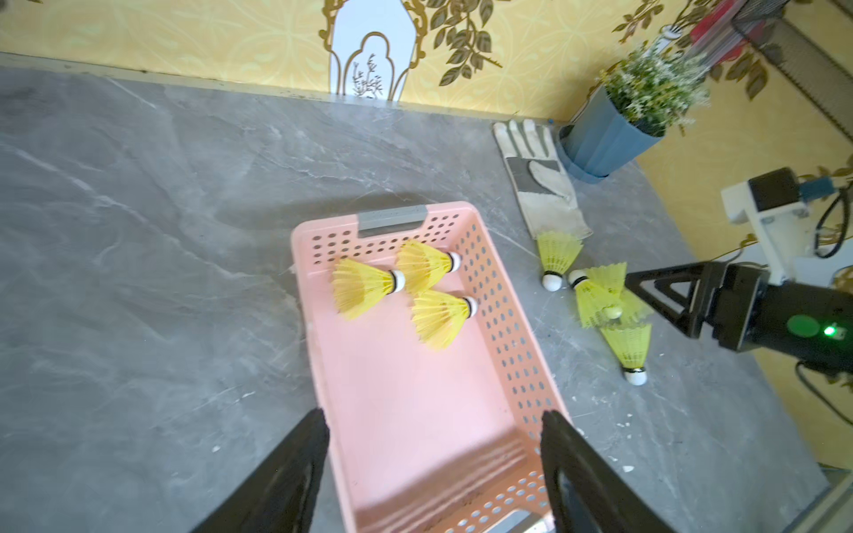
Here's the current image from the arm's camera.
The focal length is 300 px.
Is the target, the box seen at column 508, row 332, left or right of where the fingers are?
right
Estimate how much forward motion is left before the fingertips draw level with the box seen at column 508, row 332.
20.6 cm
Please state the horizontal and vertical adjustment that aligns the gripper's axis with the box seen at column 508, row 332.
9.1 cm right; 13.7 cm down
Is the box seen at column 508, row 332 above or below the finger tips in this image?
above
